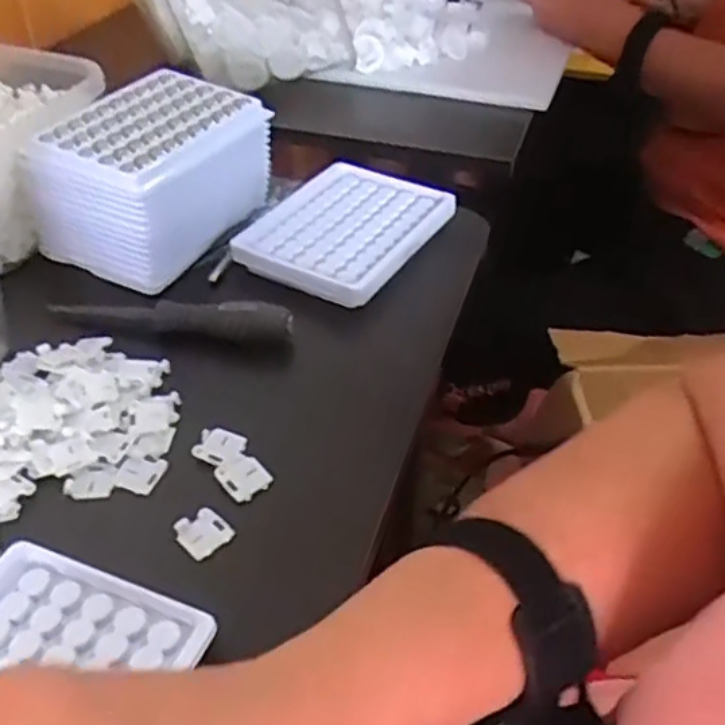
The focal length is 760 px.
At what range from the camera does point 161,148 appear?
17.36 inches

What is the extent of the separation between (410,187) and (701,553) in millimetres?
328

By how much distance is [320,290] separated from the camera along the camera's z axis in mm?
462

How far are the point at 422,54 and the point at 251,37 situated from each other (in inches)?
6.50

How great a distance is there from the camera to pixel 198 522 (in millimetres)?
342

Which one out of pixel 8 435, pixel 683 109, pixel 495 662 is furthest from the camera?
pixel 683 109

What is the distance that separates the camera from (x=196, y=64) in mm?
646

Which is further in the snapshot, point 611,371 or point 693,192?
point 693,192

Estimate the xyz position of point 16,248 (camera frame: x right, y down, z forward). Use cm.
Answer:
(-21.8, -7.2, 48.3)

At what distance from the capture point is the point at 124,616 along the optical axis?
29.9 centimetres

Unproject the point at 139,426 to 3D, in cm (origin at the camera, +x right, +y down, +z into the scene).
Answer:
(-11.2, 3.2, 38.3)

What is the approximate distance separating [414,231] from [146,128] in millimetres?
177

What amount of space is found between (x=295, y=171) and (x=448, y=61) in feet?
0.58

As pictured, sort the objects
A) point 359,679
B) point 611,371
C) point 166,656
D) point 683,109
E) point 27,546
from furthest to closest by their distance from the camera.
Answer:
point 683,109
point 611,371
point 27,546
point 166,656
point 359,679

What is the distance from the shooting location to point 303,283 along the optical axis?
0.47 m

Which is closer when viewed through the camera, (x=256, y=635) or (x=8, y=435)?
(x=8, y=435)

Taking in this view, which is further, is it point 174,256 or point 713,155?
point 713,155

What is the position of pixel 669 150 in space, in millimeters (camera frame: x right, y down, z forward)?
(312, -216, 778)

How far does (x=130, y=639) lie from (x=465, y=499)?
1.537ft

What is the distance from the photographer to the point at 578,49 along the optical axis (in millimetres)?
797

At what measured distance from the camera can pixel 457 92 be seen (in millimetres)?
690

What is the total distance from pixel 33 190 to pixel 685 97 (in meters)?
0.58

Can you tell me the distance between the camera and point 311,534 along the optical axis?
0.48 m
